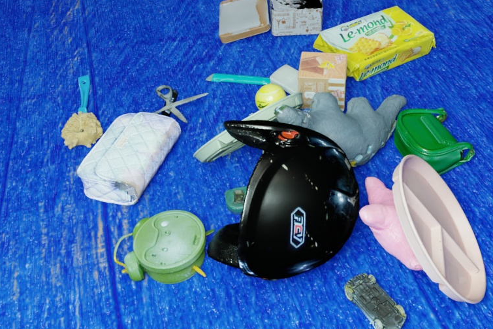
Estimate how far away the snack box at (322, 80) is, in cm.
122.3
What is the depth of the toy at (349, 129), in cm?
109.3
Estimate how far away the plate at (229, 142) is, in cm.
109.6
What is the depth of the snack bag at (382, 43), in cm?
136.8
